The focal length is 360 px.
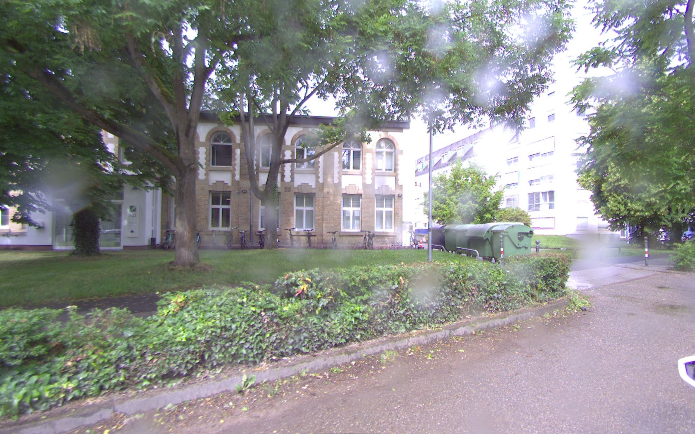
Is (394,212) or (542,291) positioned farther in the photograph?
(394,212)

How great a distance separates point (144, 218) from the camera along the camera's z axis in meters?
18.8

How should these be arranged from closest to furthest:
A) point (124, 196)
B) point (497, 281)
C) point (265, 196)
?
point (497, 281) → point (265, 196) → point (124, 196)

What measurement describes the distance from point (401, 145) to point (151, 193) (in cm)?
1491

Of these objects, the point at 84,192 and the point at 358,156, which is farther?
the point at 358,156

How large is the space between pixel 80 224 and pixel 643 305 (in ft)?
54.9

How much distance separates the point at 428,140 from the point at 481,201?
27.0 metres

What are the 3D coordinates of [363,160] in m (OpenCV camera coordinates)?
(0.83, -3.55, 22.25)

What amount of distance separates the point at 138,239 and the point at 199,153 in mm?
5753

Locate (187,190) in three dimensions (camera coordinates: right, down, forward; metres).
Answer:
(-3.95, -0.68, 8.65)

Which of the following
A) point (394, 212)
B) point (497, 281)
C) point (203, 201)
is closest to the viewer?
point (497, 281)

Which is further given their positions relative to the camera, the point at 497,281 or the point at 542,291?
the point at 542,291

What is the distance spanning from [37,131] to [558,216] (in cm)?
4498

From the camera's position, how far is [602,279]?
31.5ft

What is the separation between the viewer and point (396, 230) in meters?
22.5

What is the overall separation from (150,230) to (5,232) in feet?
21.4

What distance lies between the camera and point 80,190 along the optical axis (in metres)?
11.1

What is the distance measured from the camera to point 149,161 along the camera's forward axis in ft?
44.0

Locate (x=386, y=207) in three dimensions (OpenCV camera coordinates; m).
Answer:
(2.31, -0.78, 22.68)

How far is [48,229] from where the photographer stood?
18.0 m

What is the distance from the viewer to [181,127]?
8462 mm

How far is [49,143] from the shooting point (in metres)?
9.06

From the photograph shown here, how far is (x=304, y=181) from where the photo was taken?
71.2 ft
